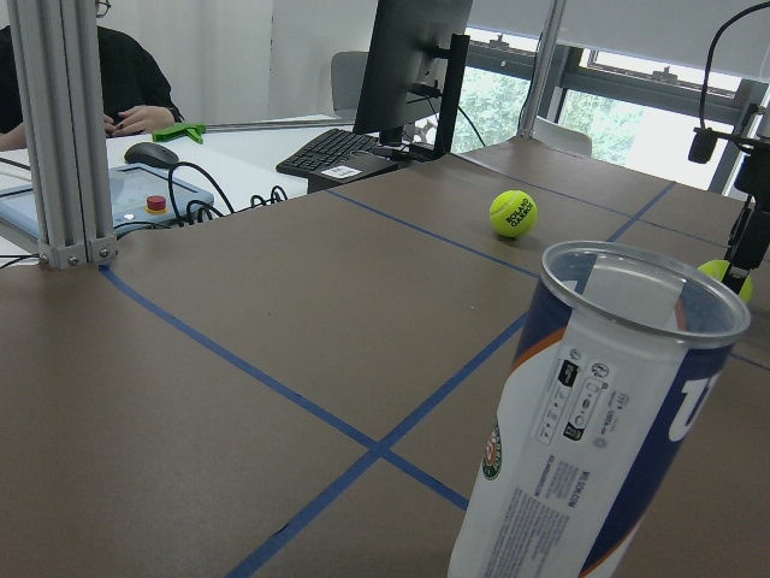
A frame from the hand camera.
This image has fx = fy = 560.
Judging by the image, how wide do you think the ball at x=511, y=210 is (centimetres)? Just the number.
6.6

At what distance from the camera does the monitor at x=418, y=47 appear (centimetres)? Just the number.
119.2

